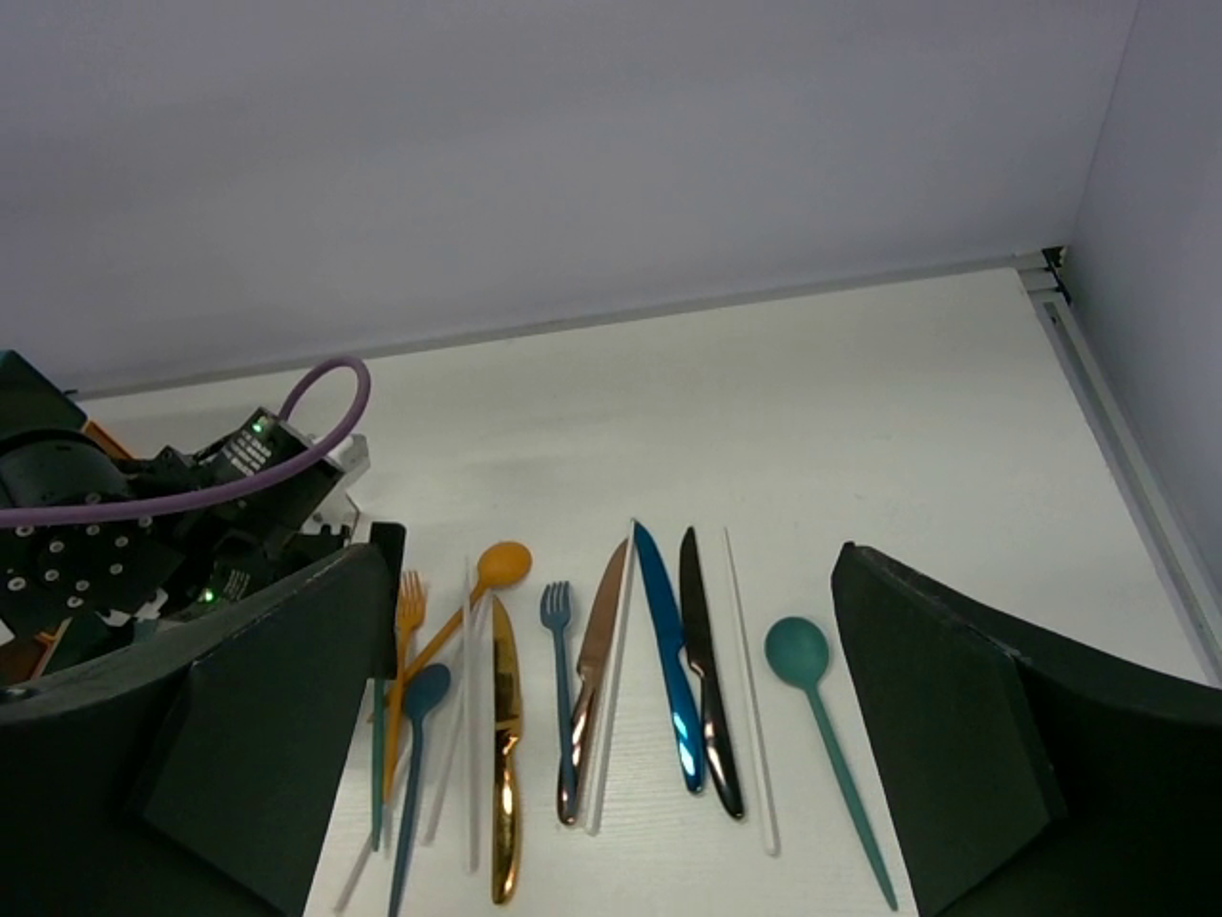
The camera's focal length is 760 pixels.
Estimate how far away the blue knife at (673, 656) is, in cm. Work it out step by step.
Physical size ≈ 20.1 cm
Endpoints: (646, 528), (701, 790)
Size in the image = √((701 - 646)² + (790 - 528)²) = 268 px
Distance = focal length × physical size / size in the image = 760 × 20.1 / 268 = 57.0 cm
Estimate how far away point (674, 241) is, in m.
0.726
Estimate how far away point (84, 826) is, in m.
0.066
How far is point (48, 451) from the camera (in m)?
0.324
